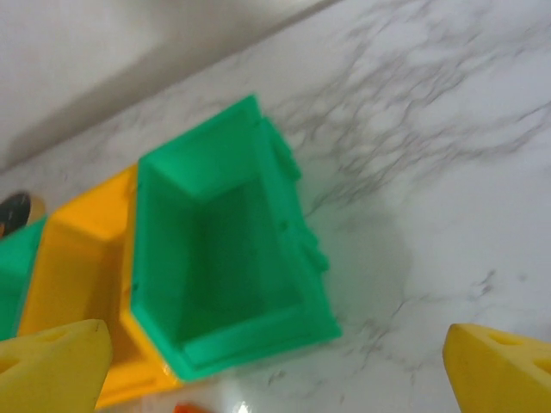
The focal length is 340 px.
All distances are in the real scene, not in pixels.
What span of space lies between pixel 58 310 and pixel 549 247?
1.210 ft

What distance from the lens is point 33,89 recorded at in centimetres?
50.5

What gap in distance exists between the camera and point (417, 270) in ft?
0.743

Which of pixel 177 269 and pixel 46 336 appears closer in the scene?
pixel 46 336

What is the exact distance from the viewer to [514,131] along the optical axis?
237 mm

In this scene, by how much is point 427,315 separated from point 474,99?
17.1 cm

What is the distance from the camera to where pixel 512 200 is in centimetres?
21.8

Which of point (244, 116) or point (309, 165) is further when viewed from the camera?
point (309, 165)

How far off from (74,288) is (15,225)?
26.3 centimetres

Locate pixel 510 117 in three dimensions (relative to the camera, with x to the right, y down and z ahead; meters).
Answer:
(0.170, -0.067, 0.243)

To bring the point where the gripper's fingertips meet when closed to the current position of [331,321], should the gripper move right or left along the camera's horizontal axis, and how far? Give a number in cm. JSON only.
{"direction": "right", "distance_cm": 3.3}

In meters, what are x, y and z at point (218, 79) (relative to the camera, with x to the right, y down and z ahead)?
(-0.075, -0.170, 0.443)

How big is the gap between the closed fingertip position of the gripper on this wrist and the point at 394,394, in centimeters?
15.0

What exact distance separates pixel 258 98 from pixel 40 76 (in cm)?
34.3

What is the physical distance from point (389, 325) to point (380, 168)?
12.2cm

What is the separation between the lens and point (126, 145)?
0.478 m

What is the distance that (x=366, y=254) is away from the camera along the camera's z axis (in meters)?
0.248

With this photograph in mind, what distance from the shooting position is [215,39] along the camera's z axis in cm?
45.5

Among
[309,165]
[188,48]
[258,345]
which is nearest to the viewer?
[258,345]

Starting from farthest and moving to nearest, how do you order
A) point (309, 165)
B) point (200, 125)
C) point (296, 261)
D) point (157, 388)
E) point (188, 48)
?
1. point (188, 48)
2. point (309, 165)
3. point (200, 125)
4. point (157, 388)
5. point (296, 261)

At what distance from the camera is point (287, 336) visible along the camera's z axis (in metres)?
0.217

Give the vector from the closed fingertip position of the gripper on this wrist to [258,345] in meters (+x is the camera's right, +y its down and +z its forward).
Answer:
(-0.012, 0.054, 0.129)

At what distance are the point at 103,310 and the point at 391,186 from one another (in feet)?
0.957

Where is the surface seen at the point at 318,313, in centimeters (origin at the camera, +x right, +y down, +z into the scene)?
(2.7, 6.4, 20.6)

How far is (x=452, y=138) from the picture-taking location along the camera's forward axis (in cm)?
25.6

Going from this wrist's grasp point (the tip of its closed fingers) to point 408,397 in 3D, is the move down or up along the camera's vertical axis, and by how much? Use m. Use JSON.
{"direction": "down", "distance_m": 0.075}
